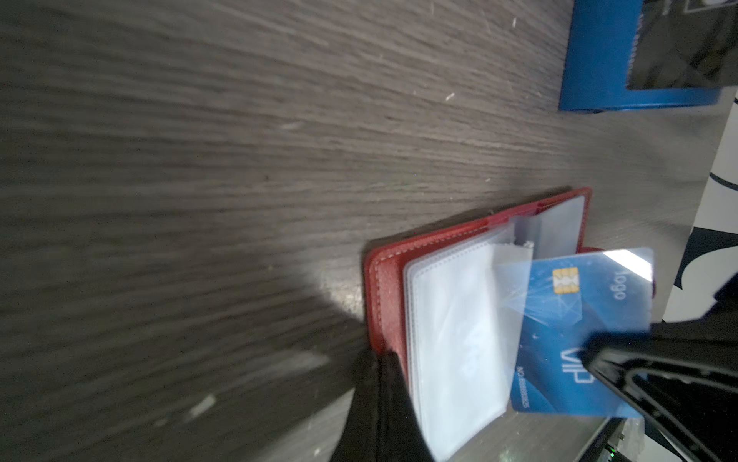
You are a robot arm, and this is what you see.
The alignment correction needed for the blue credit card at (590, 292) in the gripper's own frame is 8 centimetres to the right and 2 centimetres up.
